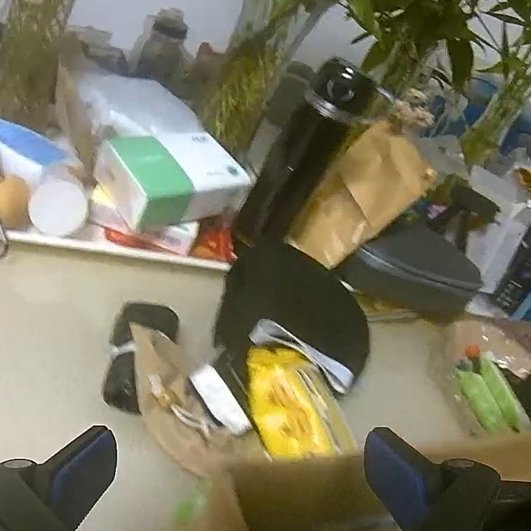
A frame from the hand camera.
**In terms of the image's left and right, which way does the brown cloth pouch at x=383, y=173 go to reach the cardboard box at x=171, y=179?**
left

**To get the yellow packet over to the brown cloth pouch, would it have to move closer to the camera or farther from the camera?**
farther

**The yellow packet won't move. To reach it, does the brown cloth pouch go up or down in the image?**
down

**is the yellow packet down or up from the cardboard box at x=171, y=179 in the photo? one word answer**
down

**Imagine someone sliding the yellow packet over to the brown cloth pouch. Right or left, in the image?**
right

